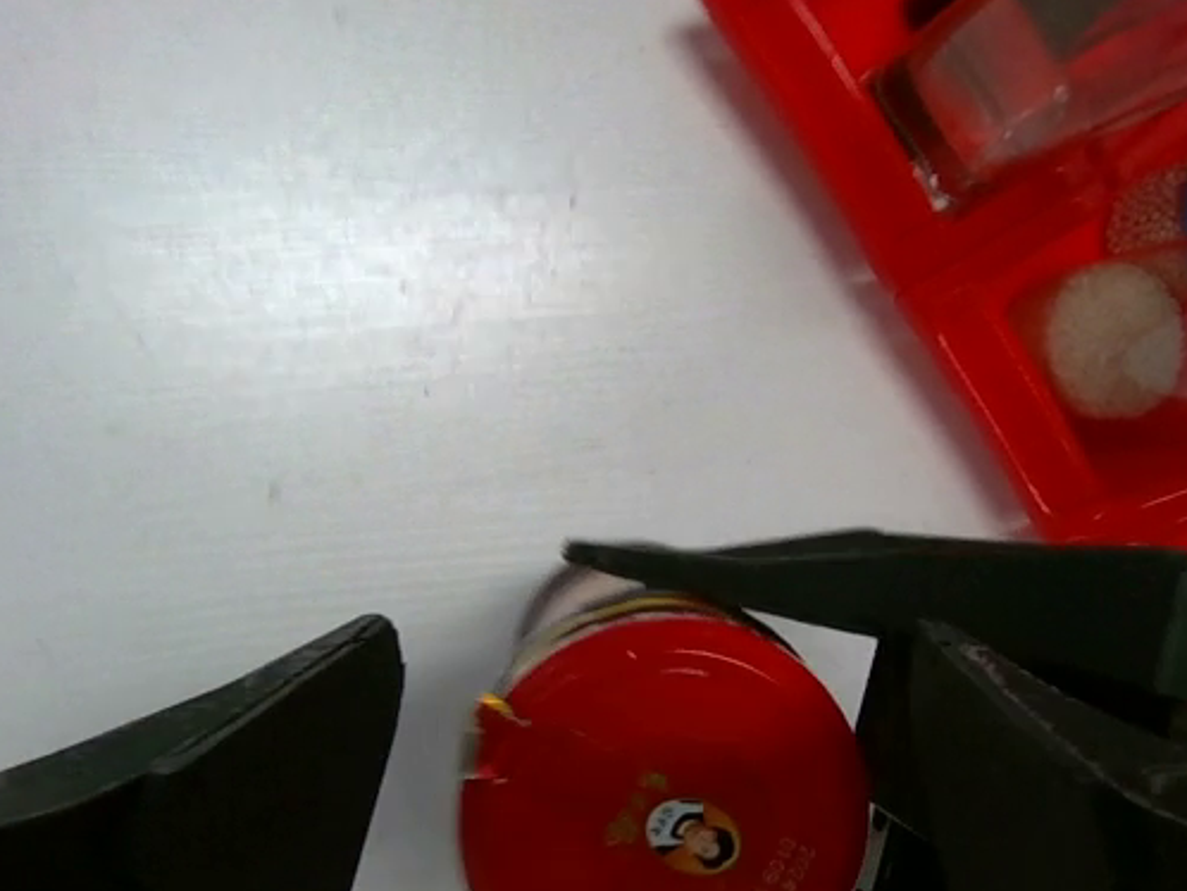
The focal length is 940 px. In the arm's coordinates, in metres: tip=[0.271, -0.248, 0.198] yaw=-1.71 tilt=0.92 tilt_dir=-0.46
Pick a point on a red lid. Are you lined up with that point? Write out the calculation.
Red lid: at (663, 806)
Spot straight below the gripper: (470, 570)
Offset right in the picture ≈ 0.000 m
Offset up in the picture ≈ -0.025 m
Picture right, in the arm's axes = (cos(yaw), sin(yaw)) = (cos(-1.71), sin(-1.71)) = (-0.139, -0.990)
Picture up, in the arm's axes = (-sin(yaw), cos(yaw)) = (0.990, -0.139)
Move = offset right × picture right + offset up × picture up = 0.000 × (-0.139, -0.990) + (-0.025) × (0.990, -0.139) = (-0.025, 0.003) m
Goal = tip + move = (0.271, -0.248) + (-0.025, 0.003) = (0.246, -0.245) m
Distance to move = √((-0.025)² + 0.003²) = 0.025 m
Lined up (within 0.02 m)? 0.025 ≥ 0.02, so no
